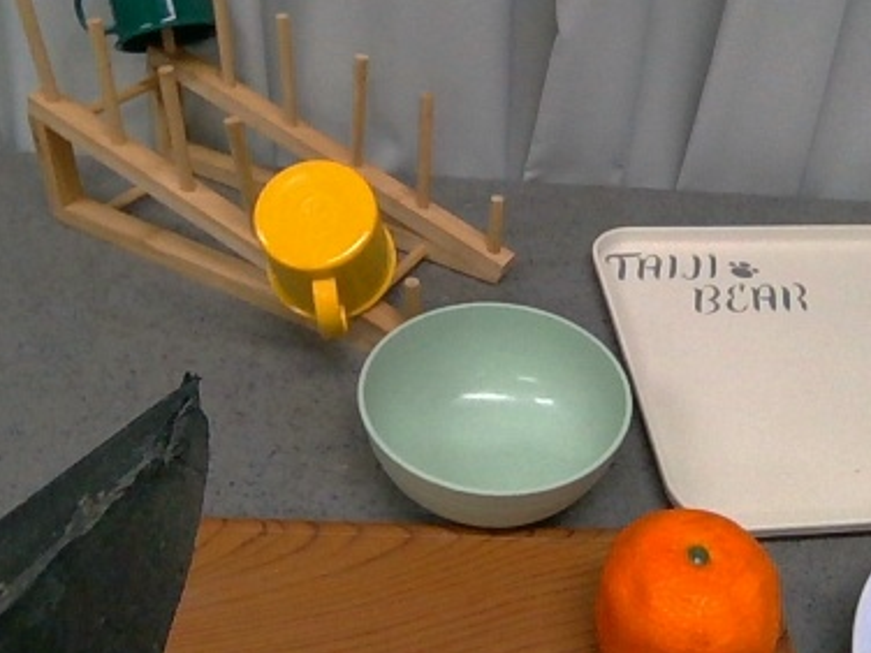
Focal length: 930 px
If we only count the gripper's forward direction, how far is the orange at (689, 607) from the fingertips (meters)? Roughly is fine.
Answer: 0.15 m.
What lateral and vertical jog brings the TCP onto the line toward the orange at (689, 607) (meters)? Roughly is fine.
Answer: 0.06 m right, then 0.22 m down.
